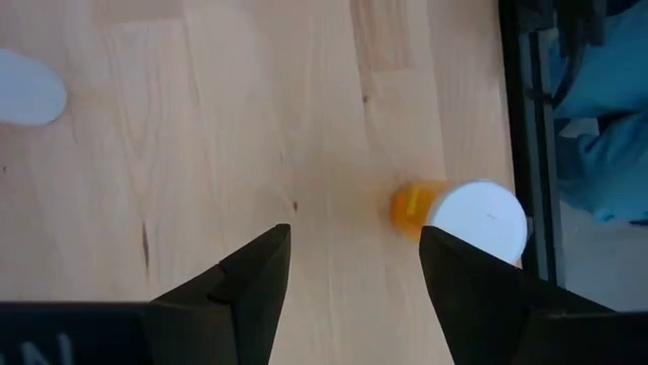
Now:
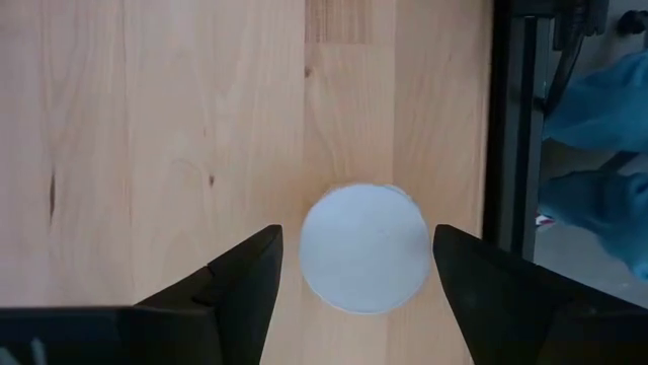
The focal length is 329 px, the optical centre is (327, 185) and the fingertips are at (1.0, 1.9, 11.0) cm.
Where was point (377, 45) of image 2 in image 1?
[418, 67]
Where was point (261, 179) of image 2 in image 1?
[338, 196]
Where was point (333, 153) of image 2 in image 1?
[395, 163]
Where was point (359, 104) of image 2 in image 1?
[411, 119]
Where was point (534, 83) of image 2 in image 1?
[542, 81]
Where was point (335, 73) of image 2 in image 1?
[388, 96]
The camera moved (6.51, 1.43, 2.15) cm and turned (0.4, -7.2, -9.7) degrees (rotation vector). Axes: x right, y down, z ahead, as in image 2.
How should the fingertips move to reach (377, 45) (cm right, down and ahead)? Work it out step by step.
Match in image 1: (418, 67)
Lens distortion: small
With the camera's turn undone = (418, 67) rotated by (-0.4, 7.2, 9.7) degrees = (484, 85)
Disparity in x = 484 - 377 = 107 px
Pixels from centre = 484 - 327 = 157 px
Depth = (focal length * move right - pixels from centre * move ahead) / disparity = (329 * 6.51 - 157 * 2.15) / 107 = (2141.79 - 337.55) / 107 = 1804.24 / 107 = 16.9 cm
Right of the camera = (x - centre x) * depth / focal length = (377 - 327) * 16.9 / 329 = 2.6 cm
Down from the camera = (y - centre y) * depth / focal length = (45 - 185) * 16.9 / 329 = -7.2 cm
From the fingertips = (right, down, depth) - fingertips = (2.6, -7.2, 16.9) - (1.0, 1.9, 11.0) = (1.6, -9.1, 5.9) cm
Between the fingers? no
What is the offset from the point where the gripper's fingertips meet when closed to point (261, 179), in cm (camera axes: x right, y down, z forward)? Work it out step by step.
Match in image 1: (338, 196)
Lens distortion: small
With the camera's turn undone = (338, 196) rotated by (-0.4, 7.2, 9.7) degrees = (377, 204)
Disparity in x = 377 - 261 = 116 px
Pixels from centre = 377 - 327 = 50 px
Depth = (focal length * move right - pixels from centre * move ahead) / disparity = (329 * 6.51 - 50 * 2.15) / 116 = (2141.79 - 107.5) / 116 = 2034.29 / 116 = 17.5 cm
Right of the camera = (x - centre x) * depth / focal length = (261 - 327) * 17.5 / 329 = -3.5 cm
Down from the camera = (y - centre y) * depth / focal length = (179 - 185) * 17.5 / 329 = -0.3 cm
From the fingertips = (right, down, depth) - fingertips = (-3.5, -0.3, 17.5) - (1.0, 1.9, 11.0) = (-4.5, -2.2, 6.5) cm
Between the fingers? no
